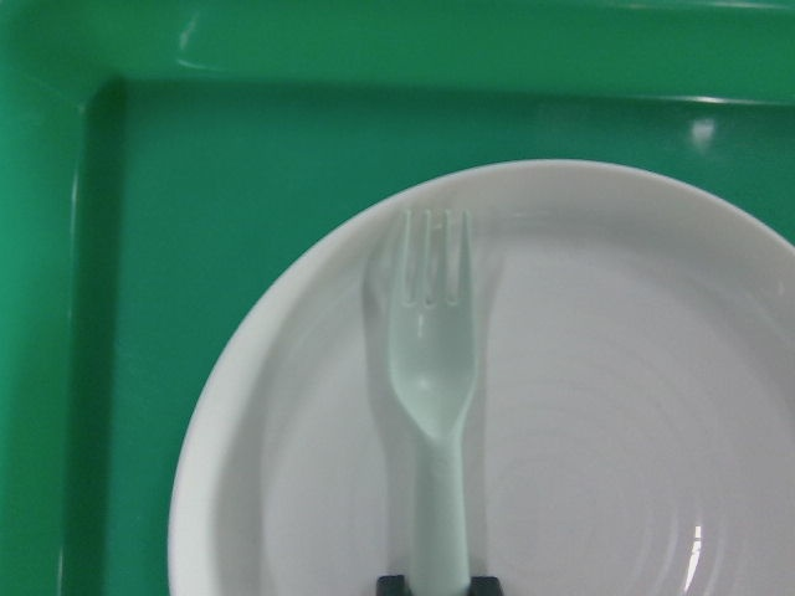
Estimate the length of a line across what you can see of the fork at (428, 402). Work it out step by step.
Physical size ≈ 1.8 cm
Opposite edges: (399, 402), (470, 402)
Size in pixels = 470 - 399 = 71 px
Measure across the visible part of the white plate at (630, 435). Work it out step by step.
Physical size ≈ 10.5 cm
Opposite edges: (481, 168), (481, 573)
Size in pixels = 573 - 168 = 405 px
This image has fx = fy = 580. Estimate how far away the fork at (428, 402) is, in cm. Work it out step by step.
Depth = focal length × physical size / size in pixels = 580 × 1.8 / 71 = 14.7 cm
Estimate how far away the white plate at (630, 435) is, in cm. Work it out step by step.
Depth = focal length × physical size / size in pixels = 580 × 10.5 / 405 = 15.0 cm
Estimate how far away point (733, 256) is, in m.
0.151
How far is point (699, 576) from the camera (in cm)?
15.2
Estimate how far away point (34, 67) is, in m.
0.141
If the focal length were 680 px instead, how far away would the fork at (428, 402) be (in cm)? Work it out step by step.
Depth = focal length × physical size / size in pixels = 680 × 1.8 / 71 = 17.2 cm
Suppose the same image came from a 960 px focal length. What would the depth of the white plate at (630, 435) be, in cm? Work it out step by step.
Depth = focal length × physical size / size in pixels = 960 × 10.5 / 405 = 24.9 cm
